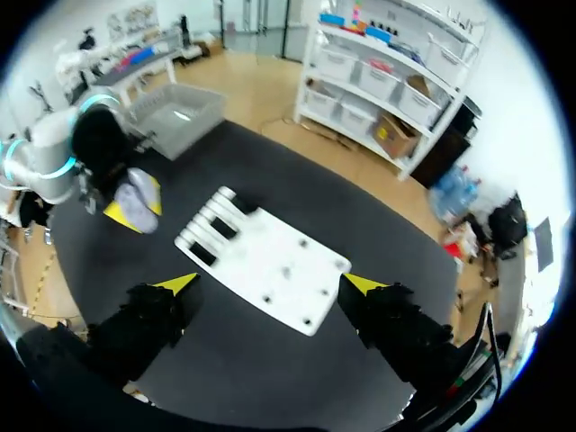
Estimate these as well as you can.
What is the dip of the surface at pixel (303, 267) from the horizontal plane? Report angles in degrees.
0 deg

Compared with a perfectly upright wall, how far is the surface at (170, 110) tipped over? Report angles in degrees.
87 deg

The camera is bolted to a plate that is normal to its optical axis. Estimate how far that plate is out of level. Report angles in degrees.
27 deg

